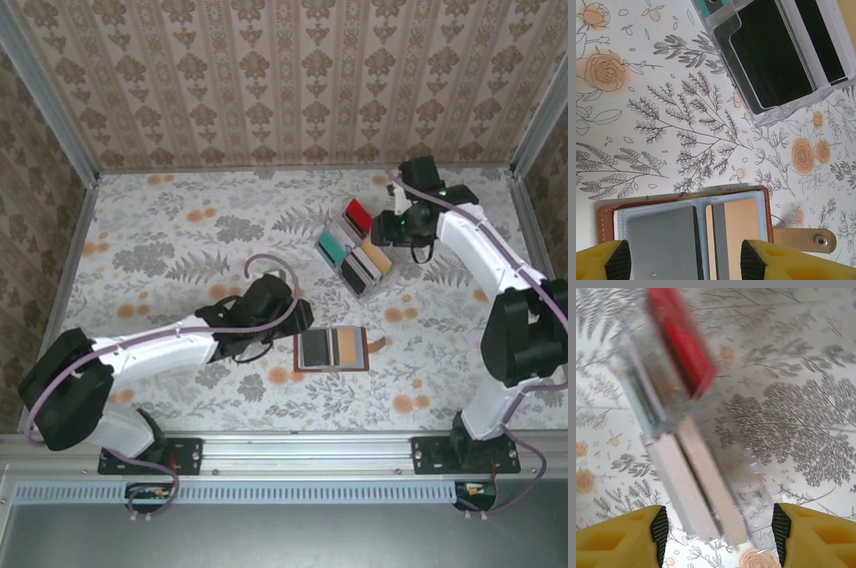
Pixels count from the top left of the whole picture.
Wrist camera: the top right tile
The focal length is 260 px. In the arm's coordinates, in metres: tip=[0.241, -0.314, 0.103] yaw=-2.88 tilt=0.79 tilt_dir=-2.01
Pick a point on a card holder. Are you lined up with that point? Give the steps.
Card holder: pixel (604, 217)
Going straight down, the gripper lands at: (616, 227)
Gap right in the picture: about -0.007 m
Gap up in the picture: about 0.006 m
Picture right, in the arm's axes = (cos(yaw), sin(yaw)) = (cos(-2.88), sin(-2.88)) = (-0.966, -0.259)
Picture up, in the arm's axes = (-sin(yaw), cos(yaw)) = (0.259, -0.966)
Move = gap right * picture right + gap up * picture up = -0.007 * (-0.966, -0.259) + 0.006 * (0.259, -0.966) = (0.008, -0.004) m
Goal = tip + move = (0.241, -0.314) + (0.008, -0.004) = (0.249, -0.318) m
Length of the move = sqrt(0.008^2 + (-0.004)^2) = 0.009 m
Lined up (within 0.02 m)? 0.009 < 0.02, so yes
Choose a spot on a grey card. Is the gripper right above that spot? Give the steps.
Grey card: pixel (662, 252)
Going straight down, the gripper lands at: (616, 227)
Gap right in the picture: about 0.031 m
Gap up in the picture: about -0.020 m
Picture right, in the arm's axes = (cos(yaw), sin(yaw)) = (cos(-2.88), sin(-2.88)) = (-0.966, -0.259)
Picture up, in the arm's axes = (-sin(yaw), cos(yaw)) = (0.259, -0.966)
Move = gap right * picture right + gap up * picture up = 0.031 * (-0.966, -0.259) + (-0.020) * (0.259, -0.966) = (-0.035, 0.011) m
Goal = tip + move = (0.241, -0.314) + (-0.035, 0.011) = (0.206, -0.303) m
Length of the move = sqrt((-0.035)^2 + 0.011^2) = 0.037 m
Lined up (within 0.02 m)? 0.037 >= 0.02, so no
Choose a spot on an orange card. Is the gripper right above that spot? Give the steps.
Orange card: pixel (748, 230)
Going straight down, the gripper lands at: (616, 227)
Gap right in the picture: about 0.111 m
Gap up in the picture: about -0.012 m
Picture right, in the arm's axes = (cos(yaw), sin(yaw)) = (cos(-2.88), sin(-2.88)) = (-0.966, -0.259)
Picture up, in the arm's axes = (-sin(yaw), cos(yaw)) = (0.259, -0.966)
Move = gap right * picture right + gap up * picture up = 0.111 * (-0.966, -0.259) + (-0.012) * (0.259, -0.966) = (-0.110, -0.017) m
Goal = tip + move = (0.241, -0.314) + (-0.110, -0.017) = (0.131, -0.331) m
Length of the move = sqrt((-0.110)^2 + (-0.017)^2) = 0.111 m
Lined up (within 0.02 m)? 0.111 >= 0.02, so no
